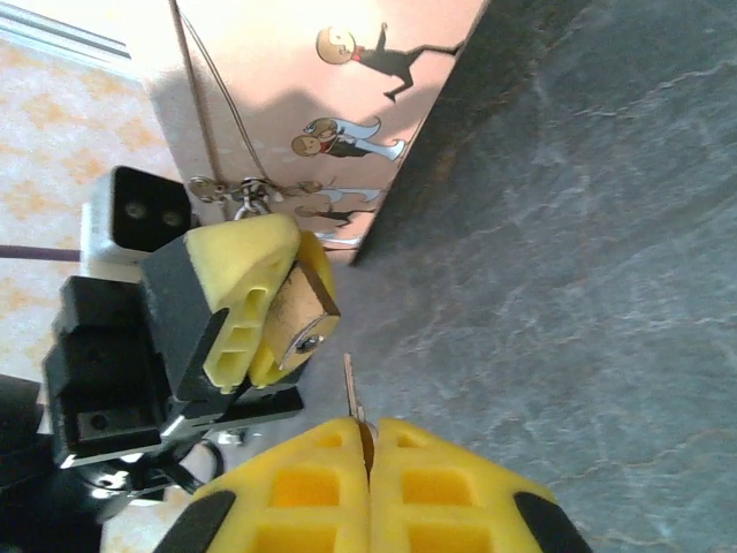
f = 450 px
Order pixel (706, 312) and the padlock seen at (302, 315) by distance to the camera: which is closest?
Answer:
pixel (706, 312)
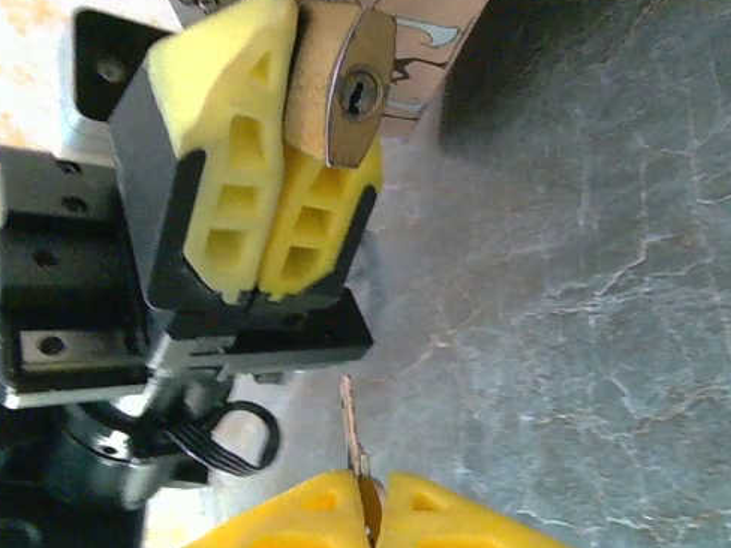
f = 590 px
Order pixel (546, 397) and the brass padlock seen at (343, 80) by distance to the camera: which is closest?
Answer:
brass padlock seen at (343, 80)
